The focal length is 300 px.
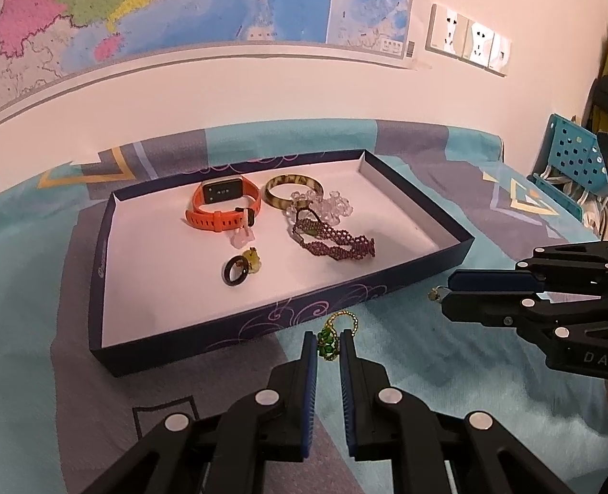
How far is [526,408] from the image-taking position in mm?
137

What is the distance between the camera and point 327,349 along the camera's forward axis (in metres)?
0.125

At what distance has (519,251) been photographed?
27.0cm

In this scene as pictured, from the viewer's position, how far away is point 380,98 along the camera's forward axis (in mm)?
409

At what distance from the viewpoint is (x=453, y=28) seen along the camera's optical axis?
1.143ft

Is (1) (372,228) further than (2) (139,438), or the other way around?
(1) (372,228)

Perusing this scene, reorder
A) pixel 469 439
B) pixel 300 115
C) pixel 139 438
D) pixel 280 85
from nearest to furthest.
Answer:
1. pixel 469 439
2. pixel 139 438
3. pixel 280 85
4. pixel 300 115

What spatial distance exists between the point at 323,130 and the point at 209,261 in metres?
0.262

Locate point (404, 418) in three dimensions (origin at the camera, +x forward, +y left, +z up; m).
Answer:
(0.064, -0.026, -0.045)

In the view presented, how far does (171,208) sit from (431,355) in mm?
265

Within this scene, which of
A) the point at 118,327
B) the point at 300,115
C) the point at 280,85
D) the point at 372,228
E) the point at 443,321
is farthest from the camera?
the point at 300,115

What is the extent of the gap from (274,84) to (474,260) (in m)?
0.319

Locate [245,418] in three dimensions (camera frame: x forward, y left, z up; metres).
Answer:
(0.068, 0.016, -0.045)

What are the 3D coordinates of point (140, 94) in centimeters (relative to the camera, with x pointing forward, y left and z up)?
(28.2, 20.0, 18.6)

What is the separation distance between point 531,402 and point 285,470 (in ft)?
0.568

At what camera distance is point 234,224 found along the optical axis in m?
0.252

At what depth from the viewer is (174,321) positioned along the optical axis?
180mm

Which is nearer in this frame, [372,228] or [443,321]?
[443,321]

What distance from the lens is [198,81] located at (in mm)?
304

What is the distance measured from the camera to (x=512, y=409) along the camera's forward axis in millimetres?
138

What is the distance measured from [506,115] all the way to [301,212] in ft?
2.013

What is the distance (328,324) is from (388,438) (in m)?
0.072

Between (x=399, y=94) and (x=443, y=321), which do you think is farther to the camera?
(x=399, y=94)
